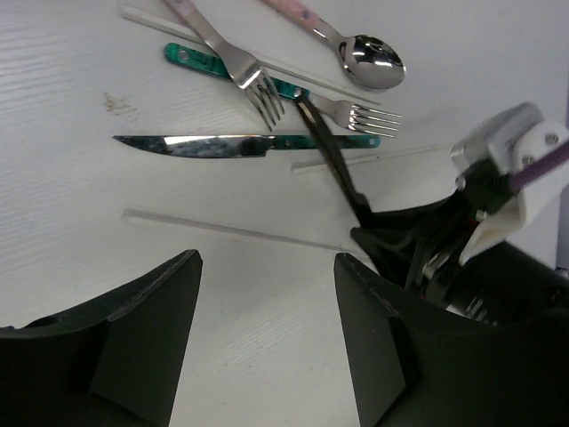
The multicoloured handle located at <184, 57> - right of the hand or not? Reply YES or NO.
NO

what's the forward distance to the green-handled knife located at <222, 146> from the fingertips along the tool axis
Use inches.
About 5.0 inches, forward only.

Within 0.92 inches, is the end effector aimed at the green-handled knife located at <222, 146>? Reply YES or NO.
NO

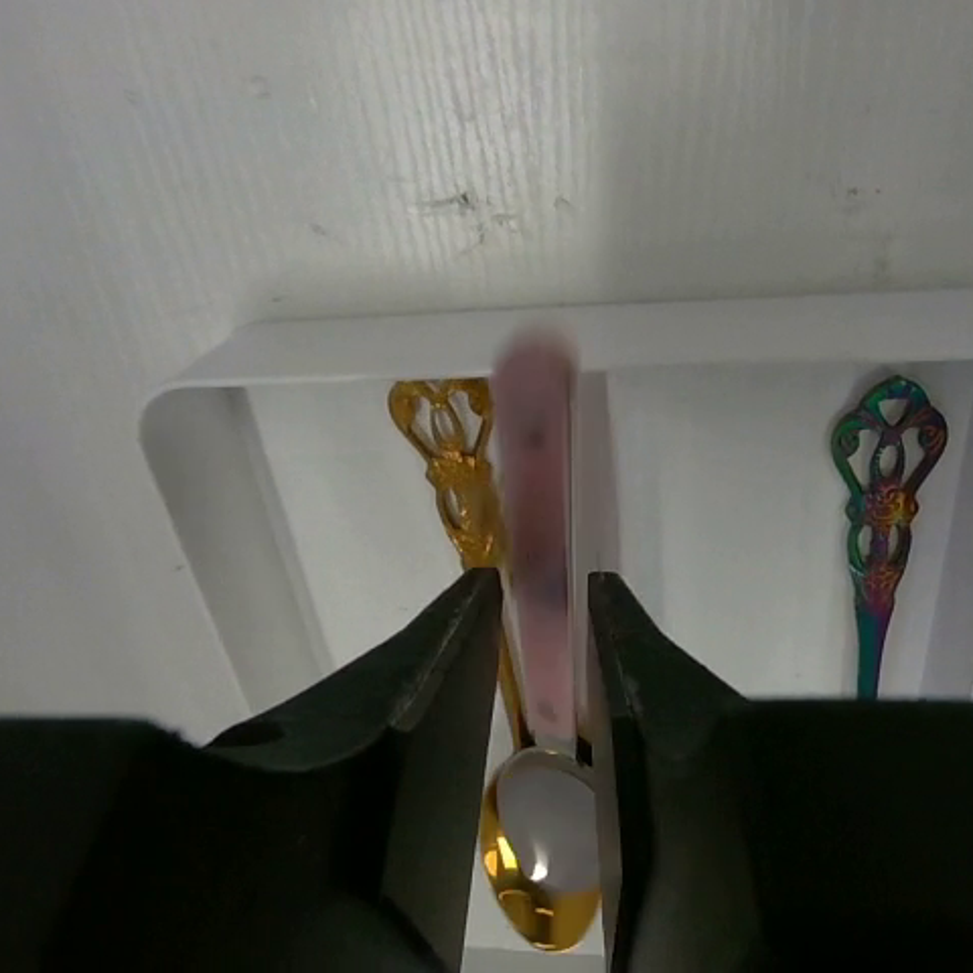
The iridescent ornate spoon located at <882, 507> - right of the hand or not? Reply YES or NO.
YES

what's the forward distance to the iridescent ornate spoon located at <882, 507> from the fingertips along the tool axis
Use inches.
About 1.5 inches, forward only.

